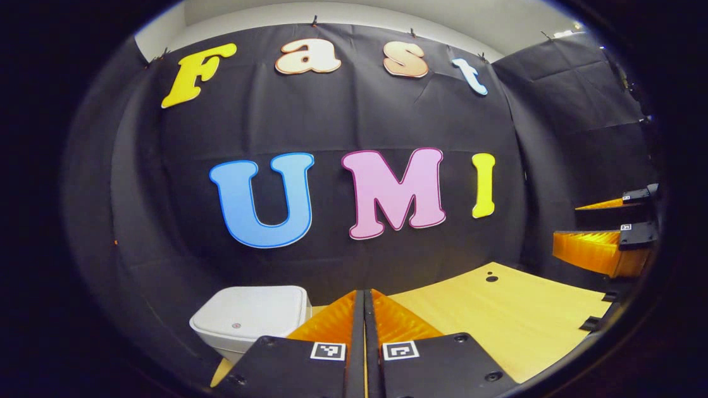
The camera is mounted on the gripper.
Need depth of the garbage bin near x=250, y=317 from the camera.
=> Roughly 243 mm.
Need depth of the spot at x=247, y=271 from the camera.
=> Roughly 596 mm.
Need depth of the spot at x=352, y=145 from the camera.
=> Roughly 613 mm.
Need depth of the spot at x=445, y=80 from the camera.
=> Roughly 650 mm.
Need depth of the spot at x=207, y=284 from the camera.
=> Roughly 562 mm.
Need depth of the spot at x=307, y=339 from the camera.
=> Roughly 78 mm.
